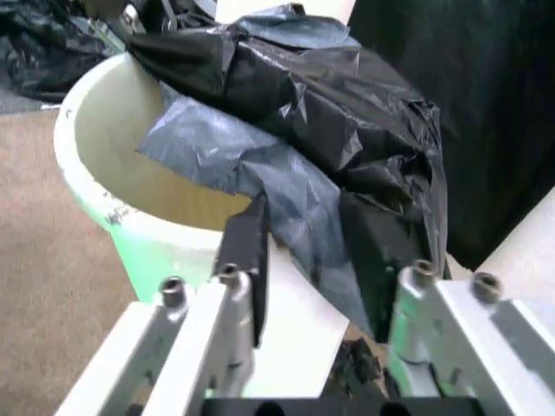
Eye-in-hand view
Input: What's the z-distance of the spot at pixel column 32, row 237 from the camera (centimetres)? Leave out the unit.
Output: 47.3
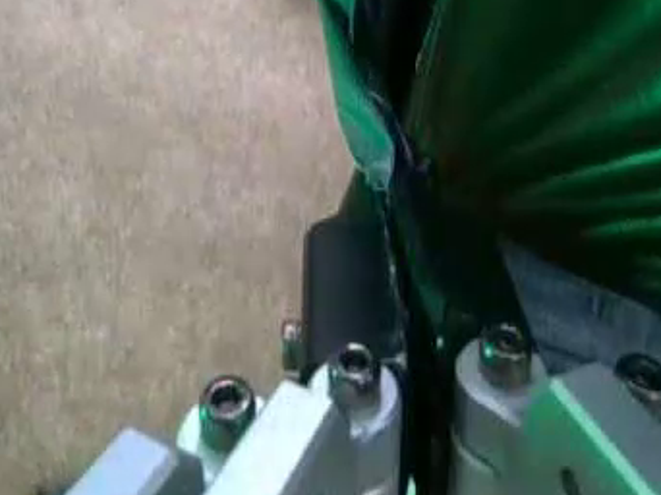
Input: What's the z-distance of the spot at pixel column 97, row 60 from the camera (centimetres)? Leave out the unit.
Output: 38.0
